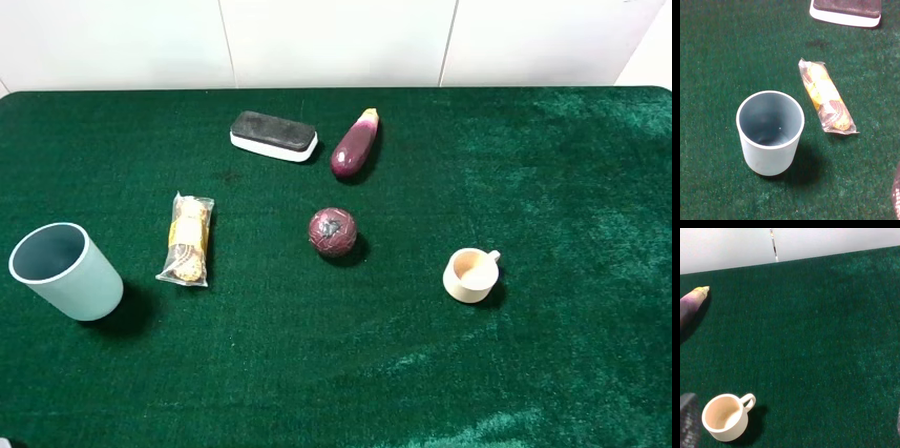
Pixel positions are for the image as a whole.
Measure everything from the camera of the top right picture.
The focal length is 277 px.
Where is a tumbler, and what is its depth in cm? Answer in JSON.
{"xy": [770, 132], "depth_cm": 38.2}
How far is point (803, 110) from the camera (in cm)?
42.6
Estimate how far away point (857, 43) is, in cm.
50.4
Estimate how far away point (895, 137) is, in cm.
40.6
